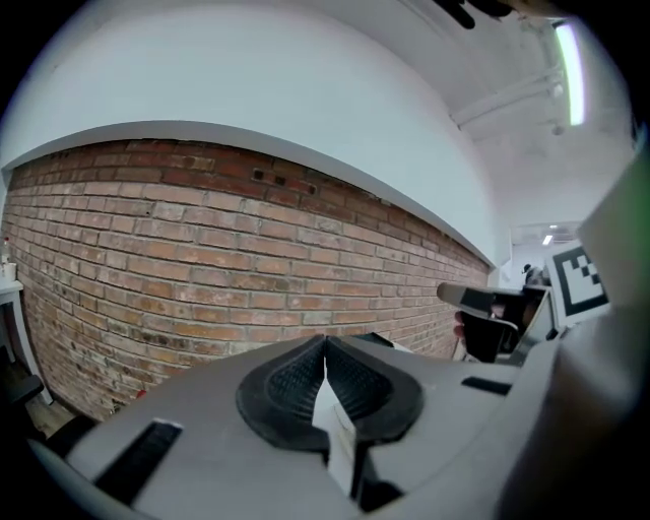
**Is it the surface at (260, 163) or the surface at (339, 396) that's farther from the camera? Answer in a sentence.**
The farther one is the surface at (260, 163).

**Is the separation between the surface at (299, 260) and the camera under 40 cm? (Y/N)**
N

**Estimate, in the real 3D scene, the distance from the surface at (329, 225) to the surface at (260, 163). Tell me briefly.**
approx 33.5 cm

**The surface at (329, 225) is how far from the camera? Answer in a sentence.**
The depth is 56.7 cm.

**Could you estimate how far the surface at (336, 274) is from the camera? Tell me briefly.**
Approximately 58.3 cm.

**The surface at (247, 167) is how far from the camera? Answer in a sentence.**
That's 43.5 cm.

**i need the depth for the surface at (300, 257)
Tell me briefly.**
Somewhere near 52.2 cm.

